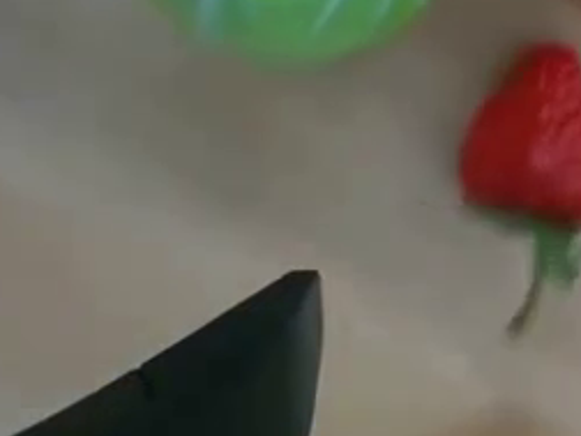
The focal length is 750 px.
In this image, is the strawberry over 5.6 cm away from the camera? Reply YES or NO.
YES
Checking: how far is point (314, 107) from my camera right now? Answer in centimeters.
15.3
Which is at less depth: point (28, 247) or point (56, 38)?
point (56, 38)
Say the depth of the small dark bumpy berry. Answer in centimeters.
not in view
